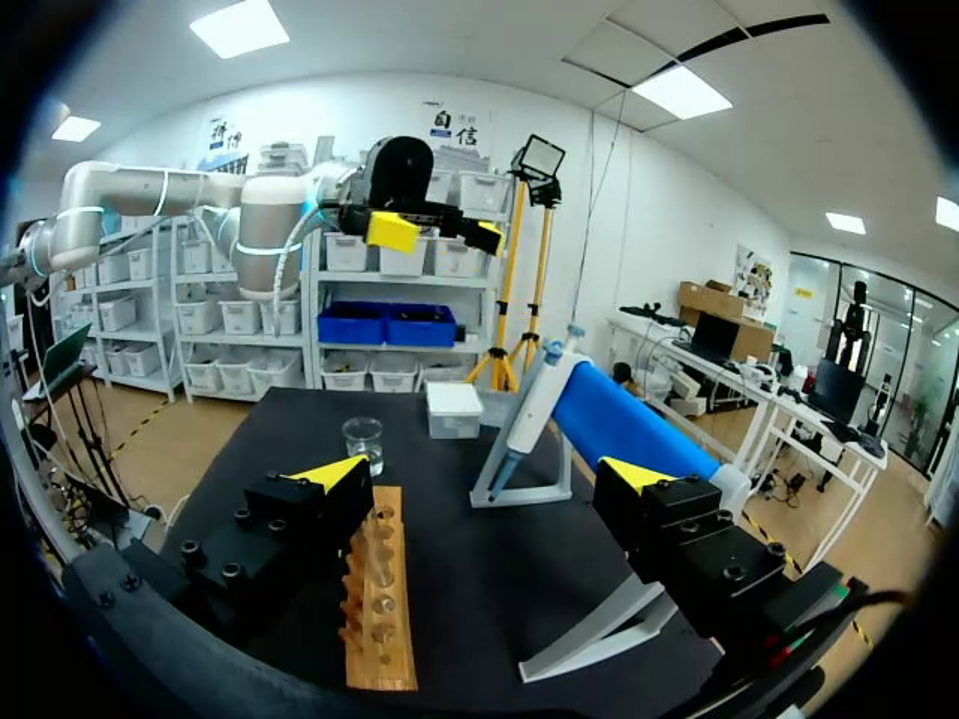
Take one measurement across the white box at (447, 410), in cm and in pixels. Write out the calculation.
True size ≈ 10.2 cm
Endpoints: (429, 410), (481, 410)
Size in pixels = 481 - 429 = 52 px
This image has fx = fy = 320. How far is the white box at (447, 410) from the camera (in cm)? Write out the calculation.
Depth = focal length * true size / size in pixels = 320 * 10.2 / 52 = 62.8 cm
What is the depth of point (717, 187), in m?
2.654
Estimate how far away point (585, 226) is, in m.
2.445
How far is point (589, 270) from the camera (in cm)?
258.7
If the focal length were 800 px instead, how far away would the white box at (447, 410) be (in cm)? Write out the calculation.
Depth = focal length * true size / size in pixels = 800 * 10.2 / 52 = 156.9 cm
